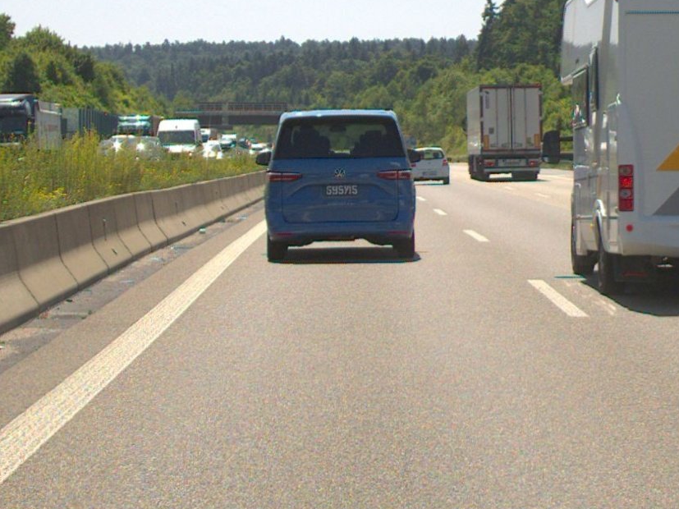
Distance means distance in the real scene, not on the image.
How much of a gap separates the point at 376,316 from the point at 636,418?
8.55 metres

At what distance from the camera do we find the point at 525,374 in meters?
17.7

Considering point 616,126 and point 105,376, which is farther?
point 616,126

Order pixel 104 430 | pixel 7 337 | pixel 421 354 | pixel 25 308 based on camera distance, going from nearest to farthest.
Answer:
pixel 104 430, pixel 421 354, pixel 7 337, pixel 25 308

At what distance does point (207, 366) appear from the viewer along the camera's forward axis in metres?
18.6

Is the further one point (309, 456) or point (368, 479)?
point (309, 456)

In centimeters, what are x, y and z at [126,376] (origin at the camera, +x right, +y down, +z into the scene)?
(-135, 76, 1782)

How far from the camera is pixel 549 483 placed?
40.0 feet

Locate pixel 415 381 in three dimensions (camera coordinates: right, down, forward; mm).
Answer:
(457, 765, 17061)

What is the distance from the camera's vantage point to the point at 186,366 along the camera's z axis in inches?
734

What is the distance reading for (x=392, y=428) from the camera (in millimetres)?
14576

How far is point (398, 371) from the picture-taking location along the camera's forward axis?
59.8 feet

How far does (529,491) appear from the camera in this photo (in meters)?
12.1

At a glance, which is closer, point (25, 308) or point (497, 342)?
point (497, 342)

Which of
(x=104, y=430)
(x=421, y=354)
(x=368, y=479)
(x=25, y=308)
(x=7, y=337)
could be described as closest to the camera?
(x=368, y=479)

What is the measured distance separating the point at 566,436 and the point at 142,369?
16.4ft

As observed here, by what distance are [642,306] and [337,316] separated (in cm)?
280

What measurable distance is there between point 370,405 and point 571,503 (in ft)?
13.8

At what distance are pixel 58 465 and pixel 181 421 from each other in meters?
2.03

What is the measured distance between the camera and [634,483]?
1220 cm

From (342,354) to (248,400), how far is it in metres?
3.18

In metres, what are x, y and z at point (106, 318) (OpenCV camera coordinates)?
(-1.95, 0.54, 23.64)

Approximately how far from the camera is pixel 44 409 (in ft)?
51.2
